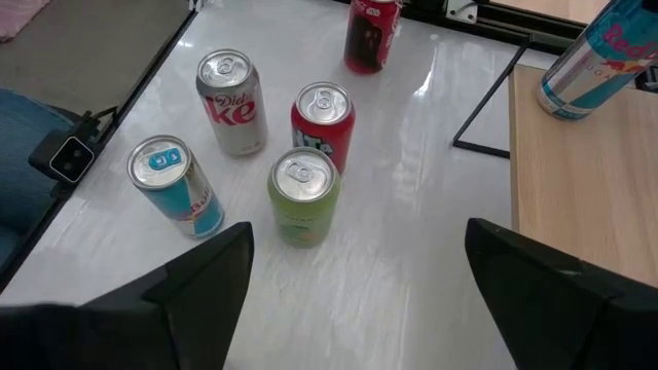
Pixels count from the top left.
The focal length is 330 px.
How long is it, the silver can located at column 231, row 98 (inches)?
5.0 in.
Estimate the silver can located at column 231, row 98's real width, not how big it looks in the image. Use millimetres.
62 mm.
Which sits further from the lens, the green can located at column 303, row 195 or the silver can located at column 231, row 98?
The silver can.
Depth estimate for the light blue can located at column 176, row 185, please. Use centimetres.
27.1 cm.
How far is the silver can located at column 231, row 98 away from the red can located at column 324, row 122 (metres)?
0.100 m.
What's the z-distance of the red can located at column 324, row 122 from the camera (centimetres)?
31.6 cm.
